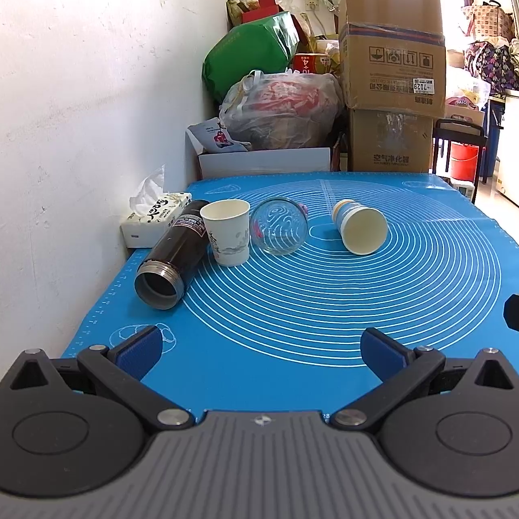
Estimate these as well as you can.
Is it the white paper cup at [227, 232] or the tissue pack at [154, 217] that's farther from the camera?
The tissue pack.
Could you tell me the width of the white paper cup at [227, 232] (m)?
0.054 meters.
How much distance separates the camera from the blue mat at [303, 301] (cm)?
33.4 centimeters.
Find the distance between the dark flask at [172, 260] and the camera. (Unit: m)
0.328 meters.
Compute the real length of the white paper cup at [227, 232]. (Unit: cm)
9.3 centimeters.
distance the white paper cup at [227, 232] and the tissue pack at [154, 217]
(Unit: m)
0.148 meters.
